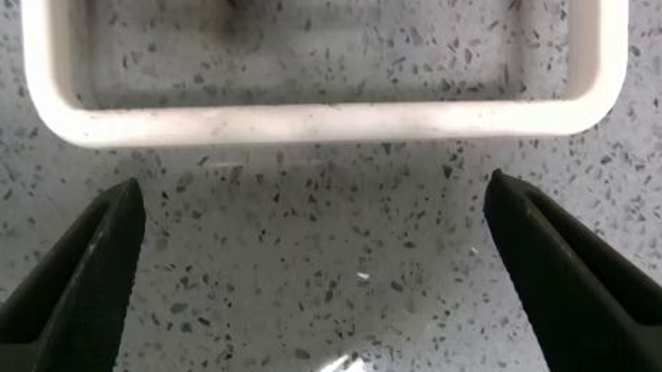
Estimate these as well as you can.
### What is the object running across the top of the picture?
A white handle-like bar

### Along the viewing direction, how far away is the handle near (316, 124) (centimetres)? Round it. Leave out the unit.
11

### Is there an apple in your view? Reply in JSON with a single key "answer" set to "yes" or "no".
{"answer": "no"}

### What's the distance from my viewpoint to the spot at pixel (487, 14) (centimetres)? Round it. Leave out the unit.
16

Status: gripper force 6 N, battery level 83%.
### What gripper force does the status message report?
The reported gripper force is 6 N.

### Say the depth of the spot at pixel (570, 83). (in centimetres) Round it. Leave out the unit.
13

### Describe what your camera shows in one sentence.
A white, rounded bar shaped like a handle spans the top of the view in front of a grey speckled surface, with two dark gripper fingers at the left and right edges.

